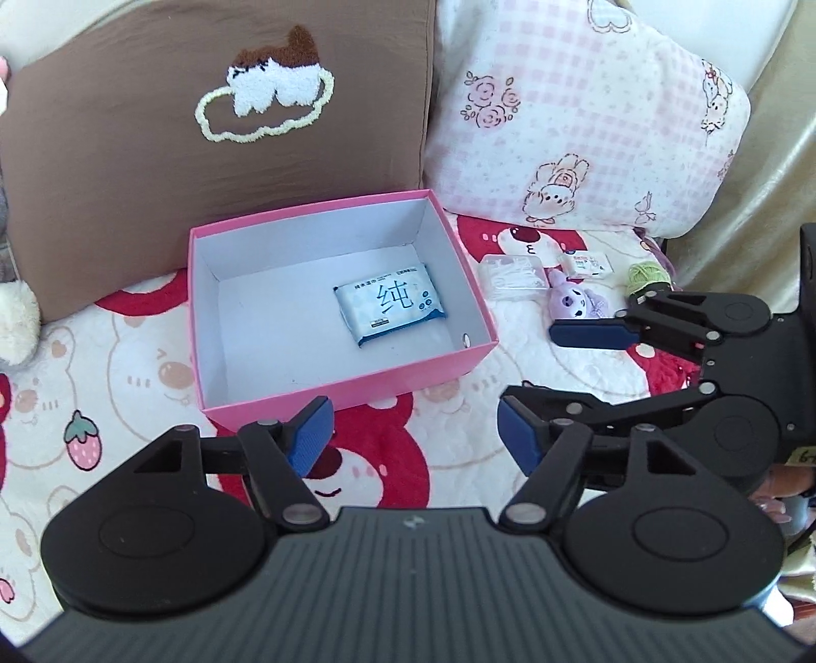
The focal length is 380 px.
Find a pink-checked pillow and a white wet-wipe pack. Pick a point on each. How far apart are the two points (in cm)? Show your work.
Pink-checked pillow: pixel (574, 118), depth ≈ 44.1 cm
White wet-wipe pack: pixel (381, 305), depth ≈ 46.0 cm
Difference across the image ≈ 36.7 cm
Depth difference = 46.0 - 44.1 = 1.9 cm
Distance = √(difference across the image² + depth difference²) = √(36.7² + 1.9²) = 36.7 cm
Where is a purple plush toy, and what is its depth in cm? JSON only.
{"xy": [570, 300], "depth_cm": 49.2}
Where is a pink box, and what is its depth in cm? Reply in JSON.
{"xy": [273, 343], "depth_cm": 43.5}
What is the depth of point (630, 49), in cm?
35.4
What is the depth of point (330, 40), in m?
0.31
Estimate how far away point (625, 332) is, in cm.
19.1
